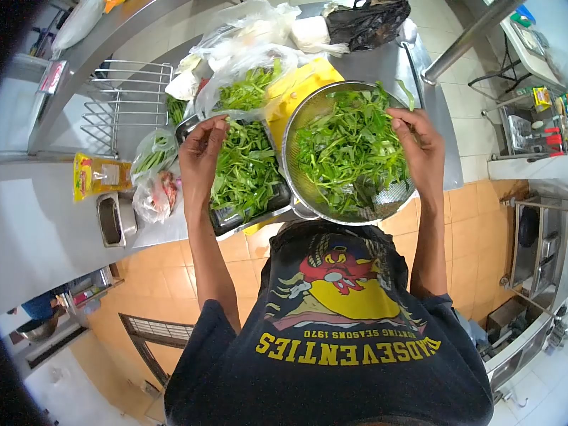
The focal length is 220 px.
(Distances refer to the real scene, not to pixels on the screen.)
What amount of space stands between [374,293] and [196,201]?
0.945ft

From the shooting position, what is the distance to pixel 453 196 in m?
1.207

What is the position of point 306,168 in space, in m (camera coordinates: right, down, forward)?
(0.050, -0.100, 0.486)

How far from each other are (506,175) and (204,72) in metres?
2.052

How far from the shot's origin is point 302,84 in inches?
19.29

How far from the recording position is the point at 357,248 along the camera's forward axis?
410 millimetres

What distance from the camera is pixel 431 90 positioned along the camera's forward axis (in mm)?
447

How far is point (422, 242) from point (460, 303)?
1.654 meters

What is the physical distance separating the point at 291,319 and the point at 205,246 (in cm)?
17.4

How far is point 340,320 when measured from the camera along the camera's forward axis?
9.14 inches

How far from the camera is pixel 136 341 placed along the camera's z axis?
1952 mm

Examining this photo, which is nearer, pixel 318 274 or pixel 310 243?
pixel 318 274

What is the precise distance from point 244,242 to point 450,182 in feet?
4.209

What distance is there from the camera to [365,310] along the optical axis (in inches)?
9.66

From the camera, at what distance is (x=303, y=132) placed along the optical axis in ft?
1.510

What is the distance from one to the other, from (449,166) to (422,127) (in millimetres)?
364

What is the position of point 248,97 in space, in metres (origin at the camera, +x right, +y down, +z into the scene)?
(-0.087, -0.265, 0.448)

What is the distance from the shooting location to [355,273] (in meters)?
0.336

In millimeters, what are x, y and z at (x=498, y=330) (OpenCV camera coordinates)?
(1756, 1024, 930)
